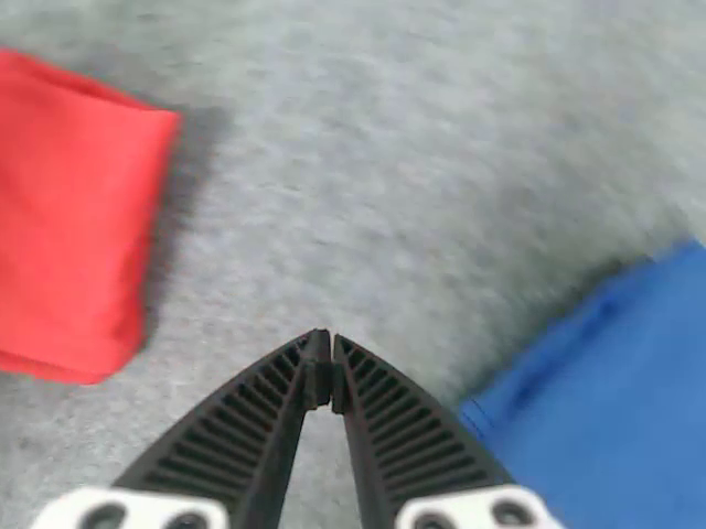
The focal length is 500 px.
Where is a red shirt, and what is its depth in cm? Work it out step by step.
Location: (65, 233)
Edges: (37, 376), (90, 81)
Apparent size = √((90 − 37)² + (376 − 81)²) = 300 px
Actual size ≈ 15.0 cm
Depth = focal length × actual size / apparent size = 500 × 15.0 / 300 = 25.0 cm
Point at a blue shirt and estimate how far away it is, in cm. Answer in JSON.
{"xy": [618, 387], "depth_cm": 23.6}
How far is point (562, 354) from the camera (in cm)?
24.6
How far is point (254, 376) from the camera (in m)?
0.111
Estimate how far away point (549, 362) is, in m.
0.247
